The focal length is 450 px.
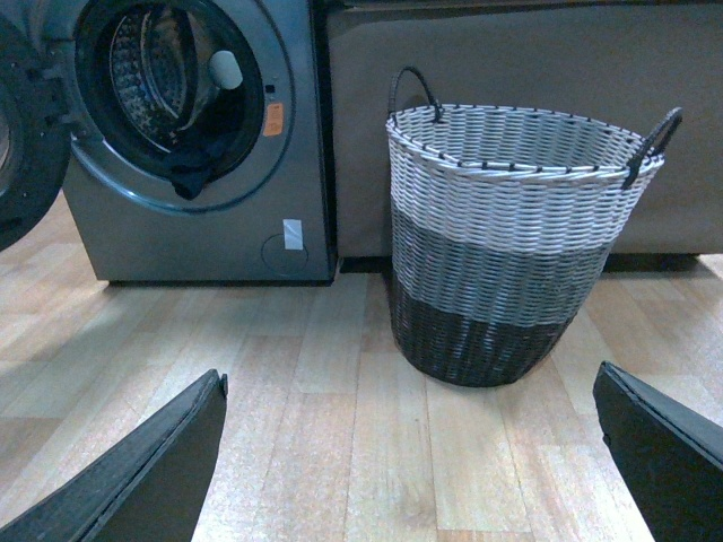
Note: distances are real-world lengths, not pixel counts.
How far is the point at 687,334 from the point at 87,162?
1.351m

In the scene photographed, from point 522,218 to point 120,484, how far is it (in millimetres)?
644

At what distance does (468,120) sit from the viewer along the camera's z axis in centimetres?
91.1

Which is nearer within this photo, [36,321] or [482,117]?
[482,117]

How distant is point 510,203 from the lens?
0.636 m

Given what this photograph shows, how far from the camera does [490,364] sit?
2.664 ft

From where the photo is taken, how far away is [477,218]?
651mm

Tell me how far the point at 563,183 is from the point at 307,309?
24.89 inches

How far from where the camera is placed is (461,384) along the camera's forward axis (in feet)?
2.774

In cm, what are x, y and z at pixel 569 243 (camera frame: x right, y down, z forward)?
(30.4, -4.8, 65.5)

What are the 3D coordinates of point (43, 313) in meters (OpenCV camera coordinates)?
(-0.758, 0.088, 1.061)

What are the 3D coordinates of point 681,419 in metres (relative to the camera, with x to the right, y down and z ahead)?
(0.057, 0.026, 0.080)

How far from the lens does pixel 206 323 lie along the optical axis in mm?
1018

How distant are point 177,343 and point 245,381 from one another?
20.7cm

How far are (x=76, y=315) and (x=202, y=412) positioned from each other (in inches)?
45.63

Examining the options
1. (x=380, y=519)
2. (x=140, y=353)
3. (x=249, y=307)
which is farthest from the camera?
(x=249, y=307)

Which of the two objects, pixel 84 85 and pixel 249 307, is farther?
pixel 249 307

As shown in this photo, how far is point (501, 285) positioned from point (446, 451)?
279 millimetres

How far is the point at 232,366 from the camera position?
0.900 m

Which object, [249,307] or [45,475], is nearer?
[45,475]

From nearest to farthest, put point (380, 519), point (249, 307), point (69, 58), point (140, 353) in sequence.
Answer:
point (380, 519) < point (69, 58) < point (140, 353) < point (249, 307)

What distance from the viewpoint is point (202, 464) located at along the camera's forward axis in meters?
0.090

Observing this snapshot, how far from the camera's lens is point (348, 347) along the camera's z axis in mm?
942
